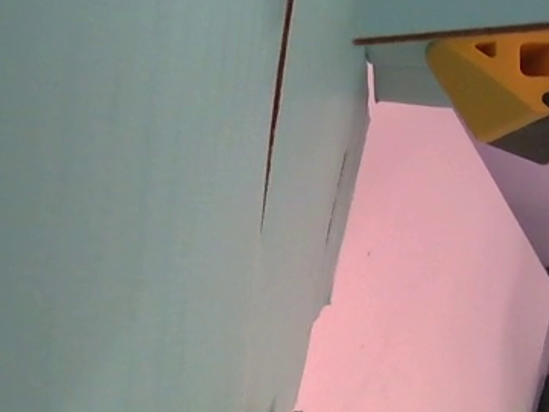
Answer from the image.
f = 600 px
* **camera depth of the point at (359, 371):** 34.1cm
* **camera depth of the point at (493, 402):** 44.7cm
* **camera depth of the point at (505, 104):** 17.0cm
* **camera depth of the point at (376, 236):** 41.9cm
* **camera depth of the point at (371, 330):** 36.7cm
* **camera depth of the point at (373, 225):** 42.1cm
